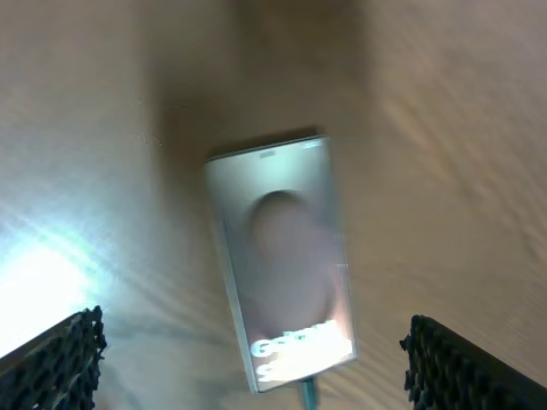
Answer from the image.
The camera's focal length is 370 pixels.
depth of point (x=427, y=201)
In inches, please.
Looks like 11.1 in.
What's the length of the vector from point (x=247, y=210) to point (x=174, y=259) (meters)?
approx 0.054 m
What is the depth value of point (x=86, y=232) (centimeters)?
The depth is 20.9 cm.
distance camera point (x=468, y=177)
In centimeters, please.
Its depth is about 29.2 cm.
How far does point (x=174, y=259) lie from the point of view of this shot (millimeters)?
I'd estimate 227 mm.
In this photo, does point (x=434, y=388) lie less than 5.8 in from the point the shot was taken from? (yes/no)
Yes.
